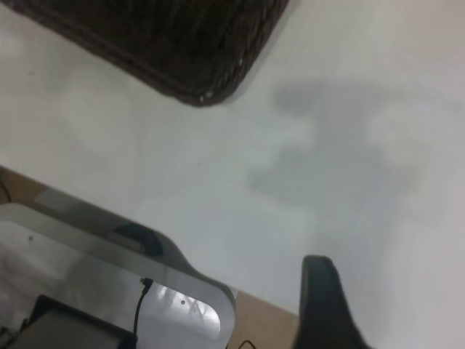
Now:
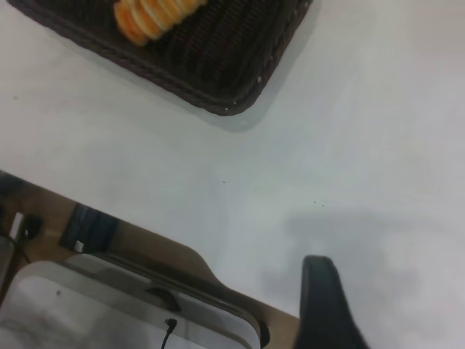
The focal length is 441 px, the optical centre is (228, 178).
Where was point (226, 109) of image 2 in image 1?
[201, 99]
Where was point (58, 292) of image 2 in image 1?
[30, 238]
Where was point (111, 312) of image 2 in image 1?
[86, 258]
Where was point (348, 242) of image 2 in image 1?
[333, 232]
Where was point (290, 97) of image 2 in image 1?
[279, 64]
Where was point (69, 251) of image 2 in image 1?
hidden
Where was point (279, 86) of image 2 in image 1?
[267, 50]
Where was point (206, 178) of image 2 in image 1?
[180, 157]
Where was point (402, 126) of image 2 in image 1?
[407, 105]
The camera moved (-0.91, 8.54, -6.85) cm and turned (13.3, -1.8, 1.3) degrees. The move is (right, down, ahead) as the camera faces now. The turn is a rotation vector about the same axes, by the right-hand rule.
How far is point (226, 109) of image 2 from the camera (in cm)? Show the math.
Same point in image 1: (201, 99)
Lens distortion: small
Corrected for the turn = (201, 99) rotated by (-13.3, 1.8, -1.3) degrees = (215, 203)
Shift in y = 203 − 109 = 94 px
Pixels from centre = 203 − 178 = 25 px
Depth = (focal length × move down − pixels from centre × move ahead) ÷ shift = (441 × 8.54 − 25 × (-6.85)) ÷ 94 = (3766.14 − (-171.25)) ÷ 94 = 3937.39 ÷ 94 = 41.9 cm
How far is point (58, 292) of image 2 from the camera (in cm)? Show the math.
Same point in image 1: (30, 238)
Lens distortion: small
Corrected for the turn = (30, 238) rotated by (-13.3, 1.8, -1.3) degrees = (37, 351)
Shift in y = 351 − 292 = 59 px
Pixels from centre = 351 − 178 = 173 px
Depth = (focal length × move down − pixels from centre × move ahead) ÷ shift = (441 × 8.54 − 173 × (-6.85)) ÷ 59 = (3766.14 − (-1185.05)) ÷ 59 = 4951.19 ÷ 59 = 83.9 cm
